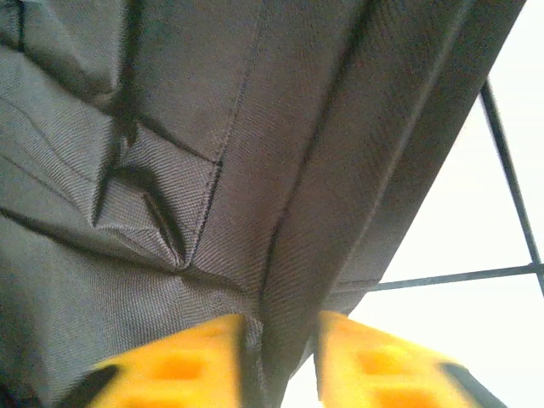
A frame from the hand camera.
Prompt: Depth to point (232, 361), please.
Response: 7.1 centimeters

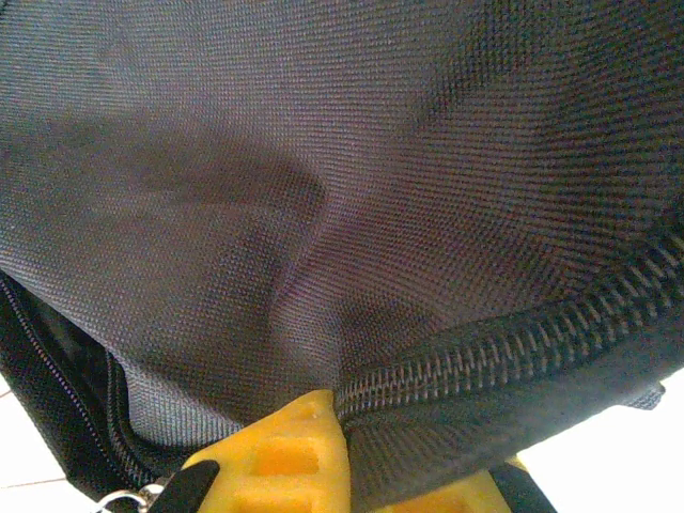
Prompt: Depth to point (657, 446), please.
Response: 13.3 centimeters

